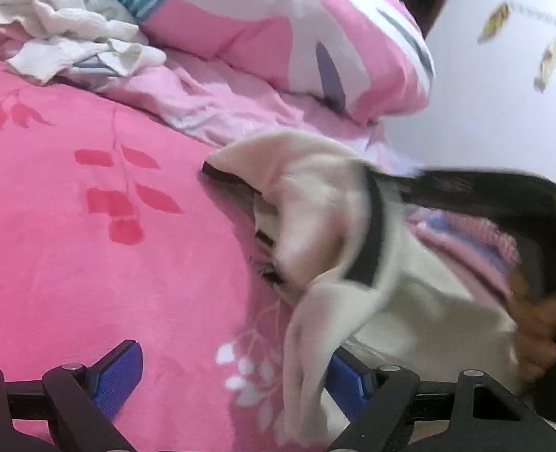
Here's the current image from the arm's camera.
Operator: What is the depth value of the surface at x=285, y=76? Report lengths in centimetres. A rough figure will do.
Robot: 74 cm
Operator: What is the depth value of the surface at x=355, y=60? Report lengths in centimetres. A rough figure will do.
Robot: 71 cm
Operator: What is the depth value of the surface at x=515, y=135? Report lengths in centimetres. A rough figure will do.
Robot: 157 cm
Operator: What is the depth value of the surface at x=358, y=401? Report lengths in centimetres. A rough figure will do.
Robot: 10 cm
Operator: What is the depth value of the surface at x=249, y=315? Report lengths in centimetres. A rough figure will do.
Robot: 26 cm
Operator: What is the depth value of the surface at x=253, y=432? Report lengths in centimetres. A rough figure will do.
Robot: 17 cm
